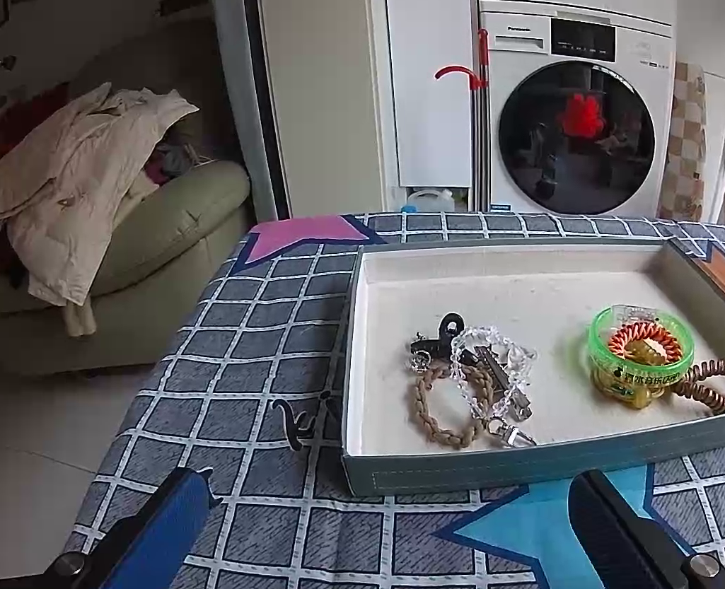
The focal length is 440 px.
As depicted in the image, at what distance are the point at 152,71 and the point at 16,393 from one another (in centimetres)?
120.5

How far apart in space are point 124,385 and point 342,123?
0.937 meters

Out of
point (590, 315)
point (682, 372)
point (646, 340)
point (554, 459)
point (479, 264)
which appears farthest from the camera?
point (479, 264)

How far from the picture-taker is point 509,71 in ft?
3.545

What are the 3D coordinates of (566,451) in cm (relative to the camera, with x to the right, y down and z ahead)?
(9.5, 7.1, 17.8)

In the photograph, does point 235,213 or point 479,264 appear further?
point 235,213

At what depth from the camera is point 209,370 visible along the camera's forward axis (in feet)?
1.011

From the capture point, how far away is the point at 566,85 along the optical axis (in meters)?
1.057

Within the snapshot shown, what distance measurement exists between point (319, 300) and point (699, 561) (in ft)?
1.093

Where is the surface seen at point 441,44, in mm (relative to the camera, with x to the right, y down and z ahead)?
(214, -736, 1113)

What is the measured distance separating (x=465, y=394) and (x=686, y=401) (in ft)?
0.488

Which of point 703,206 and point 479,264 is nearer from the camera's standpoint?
point 479,264

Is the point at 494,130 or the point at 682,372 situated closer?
the point at 682,372

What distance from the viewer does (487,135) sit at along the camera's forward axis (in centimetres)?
102.7

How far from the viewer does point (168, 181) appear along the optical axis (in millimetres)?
1004

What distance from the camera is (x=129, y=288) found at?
2.977 feet

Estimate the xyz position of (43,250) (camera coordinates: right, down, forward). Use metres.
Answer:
(-0.712, -0.121, 0.784)

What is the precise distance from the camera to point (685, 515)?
0.514 ft

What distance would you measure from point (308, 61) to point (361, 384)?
0.910m

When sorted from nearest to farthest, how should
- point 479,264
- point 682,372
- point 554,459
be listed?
point 554,459 → point 682,372 → point 479,264

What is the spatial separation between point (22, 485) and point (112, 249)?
70.8cm

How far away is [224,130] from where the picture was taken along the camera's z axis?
1.157m

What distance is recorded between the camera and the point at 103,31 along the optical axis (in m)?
1.590
